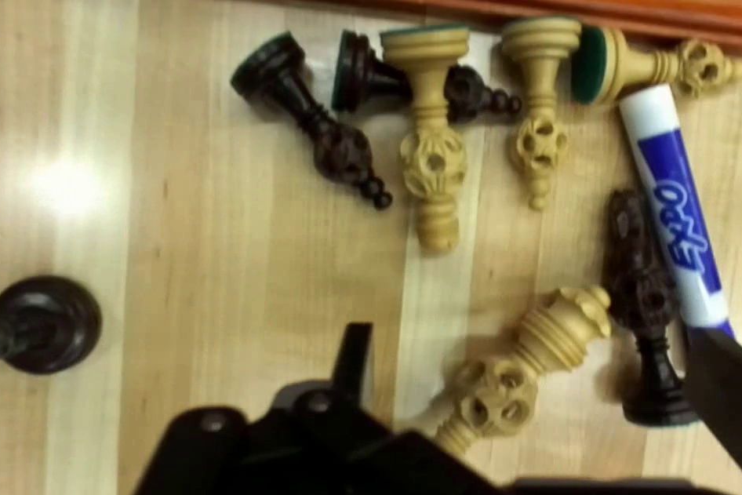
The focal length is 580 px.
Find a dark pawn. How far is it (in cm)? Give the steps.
Pixel: (52, 326)
Opposite edges: (22, 371), (55, 275)
Size in the image = √((55 - 22)² + (371 - 275)²) = 102 px
Real size ≈ 3.5 cm
Distance = focal length × real size / size in the image = 580 × 3.5 / 102 = 19.9 cm
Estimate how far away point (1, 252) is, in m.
0.211
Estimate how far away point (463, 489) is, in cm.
8.4
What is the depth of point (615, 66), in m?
0.201
